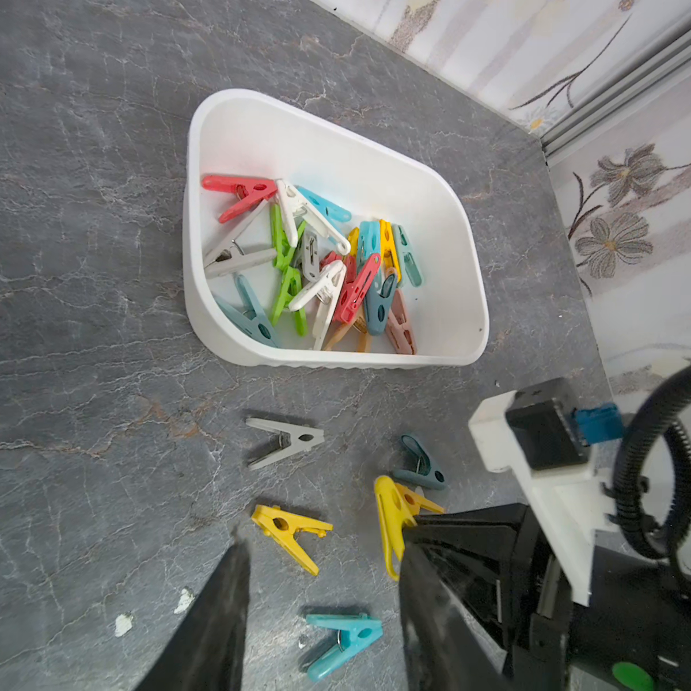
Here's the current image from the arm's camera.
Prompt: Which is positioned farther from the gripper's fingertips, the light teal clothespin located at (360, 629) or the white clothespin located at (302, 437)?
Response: The light teal clothespin

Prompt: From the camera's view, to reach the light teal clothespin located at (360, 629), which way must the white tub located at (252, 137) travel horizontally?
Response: Right

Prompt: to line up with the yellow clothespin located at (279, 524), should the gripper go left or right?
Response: Left

